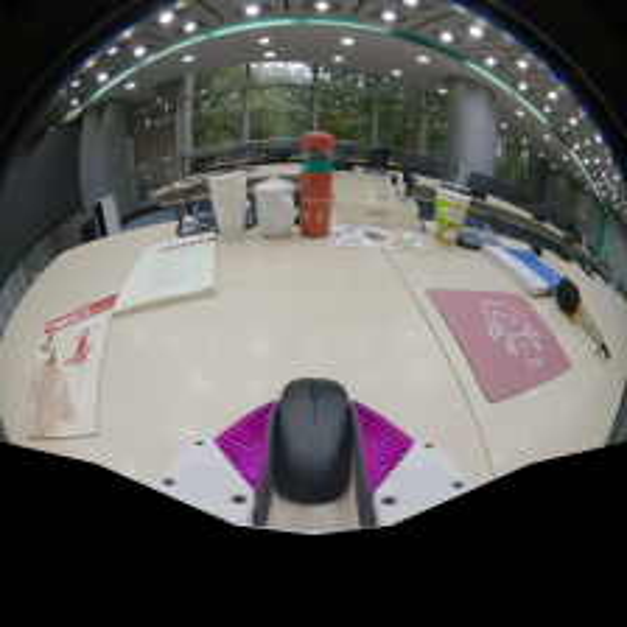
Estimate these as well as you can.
Q1. How far does the point at (228, 275) lie from the point of view of this shot (cm)?
A1. Around 37.8 centimeters

Q2. I'm trying to tell which is farther from the camera, the point at (440, 146) or the point at (225, 334).
A2. The point at (440, 146)

Q3. depth of the point at (188, 314)
In cm, please.
A3. Around 29.8 centimeters

Q4. For this image, determine the depth of the point at (177, 370). In cm, please.
A4. Around 22.6 centimeters

Q5. Give the depth of the point at (421, 393) relative to the camera. In cm, please.
A5. Around 21.5 centimeters

